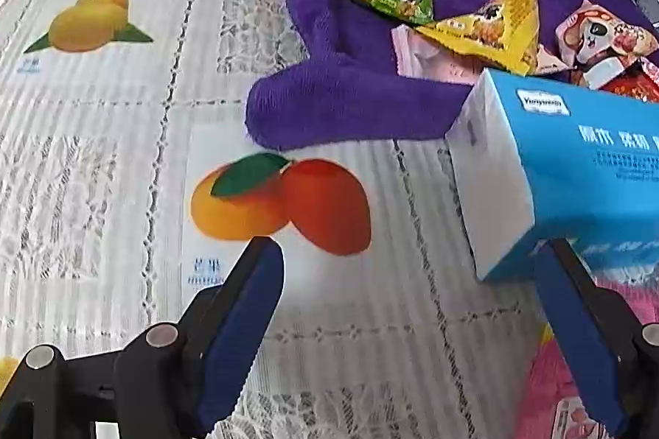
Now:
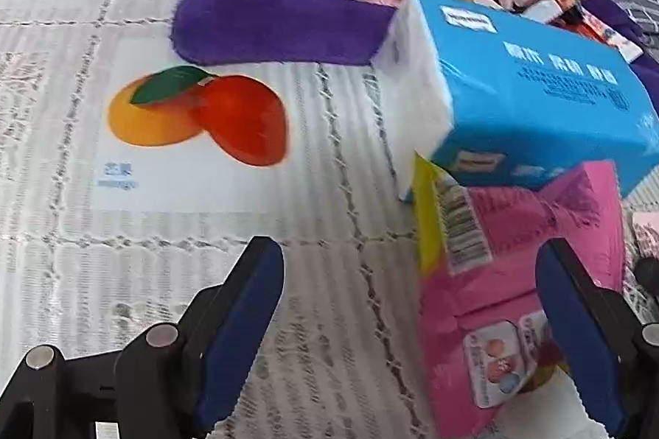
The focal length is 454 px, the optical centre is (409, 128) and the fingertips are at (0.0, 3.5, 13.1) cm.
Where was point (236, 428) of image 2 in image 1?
out of view
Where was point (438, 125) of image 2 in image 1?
[518, 217]
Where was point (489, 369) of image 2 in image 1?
[568, 433]
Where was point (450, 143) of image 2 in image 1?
[531, 234]
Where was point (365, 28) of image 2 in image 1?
[440, 108]
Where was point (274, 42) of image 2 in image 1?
[350, 124]
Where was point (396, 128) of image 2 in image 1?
[473, 208]
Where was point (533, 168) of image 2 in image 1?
[603, 245]
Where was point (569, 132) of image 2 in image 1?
[639, 213]
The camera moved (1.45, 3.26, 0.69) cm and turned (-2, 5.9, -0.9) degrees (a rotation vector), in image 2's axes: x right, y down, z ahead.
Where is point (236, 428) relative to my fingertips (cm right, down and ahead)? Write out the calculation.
In image 1: out of view, so can't triangulate
Depth by eye ~ 11.4 cm
Right of the camera ~ -5.5 cm
Down from the camera ~ 9.6 cm
From the fingertips = (right, down, depth) - fingertips = (-5.5, 9.6, 11.4) - (0.0, 3.5, 13.1) = (-5.5, 6.1, -1.7) cm
Between the fingers? no
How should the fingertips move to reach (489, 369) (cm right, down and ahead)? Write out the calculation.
In image 1: (568, 433)
Lens distortion: too large to triangulate
Depth by eye ~ 13.3 cm
Right of the camera ~ 2.6 cm
Down from the camera ~ 8.0 cm
From the fingertips = (right, down, depth) - fingertips = (2.6, 8.0, 13.3) - (0.0, 3.5, 13.1) = (2.6, 4.5, 0.2) cm
Between the fingers? no
